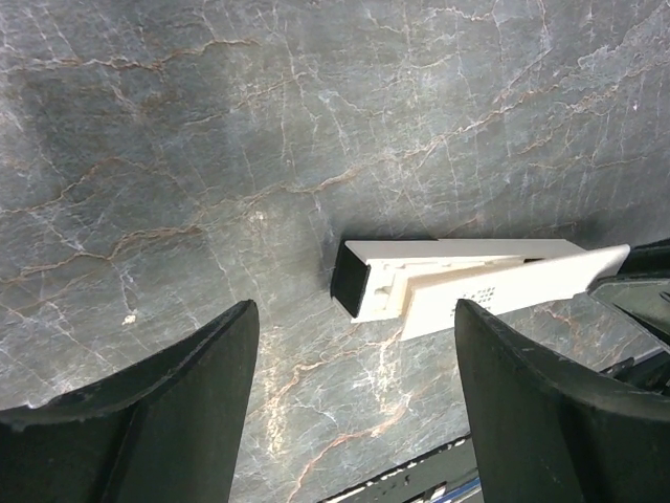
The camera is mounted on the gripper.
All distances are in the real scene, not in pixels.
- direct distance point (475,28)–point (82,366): 19.5 cm.
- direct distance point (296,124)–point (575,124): 15.0 cm.
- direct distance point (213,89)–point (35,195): 6.1 cm.
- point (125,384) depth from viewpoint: 8.4 cm.
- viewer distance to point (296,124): 16.0 cm.
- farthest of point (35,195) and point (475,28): Point (475,28).
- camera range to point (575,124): 22.3 cm.
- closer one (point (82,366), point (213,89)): Point (213,89).
